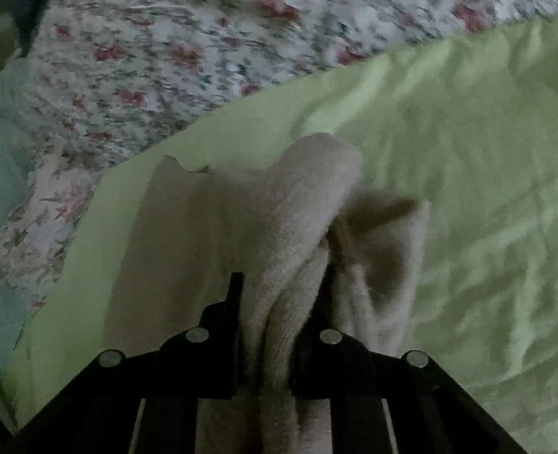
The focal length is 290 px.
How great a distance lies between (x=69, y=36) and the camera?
26.3 centimetres

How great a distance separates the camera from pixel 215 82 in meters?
0.332

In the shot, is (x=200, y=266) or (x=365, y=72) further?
(x=365, y=72)

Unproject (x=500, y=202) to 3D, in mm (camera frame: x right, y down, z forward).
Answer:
(132, -11, 131)

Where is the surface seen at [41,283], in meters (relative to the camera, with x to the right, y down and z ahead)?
(-0.576, 0.153, 0.508)

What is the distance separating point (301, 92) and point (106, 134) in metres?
0.396

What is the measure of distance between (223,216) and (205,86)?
0.235 metres

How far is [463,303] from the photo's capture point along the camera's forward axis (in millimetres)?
129

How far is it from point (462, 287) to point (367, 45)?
0.818 ft

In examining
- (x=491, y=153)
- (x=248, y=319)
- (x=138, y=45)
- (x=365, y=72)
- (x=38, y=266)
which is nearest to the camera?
(x=248, y=319)

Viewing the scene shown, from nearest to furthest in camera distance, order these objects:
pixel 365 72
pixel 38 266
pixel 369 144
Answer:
pixel 369 144 → pixel 365 72 → pixel 38 266

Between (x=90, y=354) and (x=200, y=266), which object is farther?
(x=90, y=354)

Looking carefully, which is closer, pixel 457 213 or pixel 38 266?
pixel 457 213

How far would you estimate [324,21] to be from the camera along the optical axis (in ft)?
0.754

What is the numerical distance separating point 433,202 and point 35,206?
762 millimetres

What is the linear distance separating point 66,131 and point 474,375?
0.752 metres

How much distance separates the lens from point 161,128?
44.1cm

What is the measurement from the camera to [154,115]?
0.411 metres

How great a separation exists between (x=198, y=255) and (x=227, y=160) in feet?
0.472

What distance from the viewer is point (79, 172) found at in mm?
550

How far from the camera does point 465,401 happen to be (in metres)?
0.052

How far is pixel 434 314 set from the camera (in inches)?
5.43

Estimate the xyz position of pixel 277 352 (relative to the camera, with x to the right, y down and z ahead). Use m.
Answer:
(0.000, 0.041, 0.087)
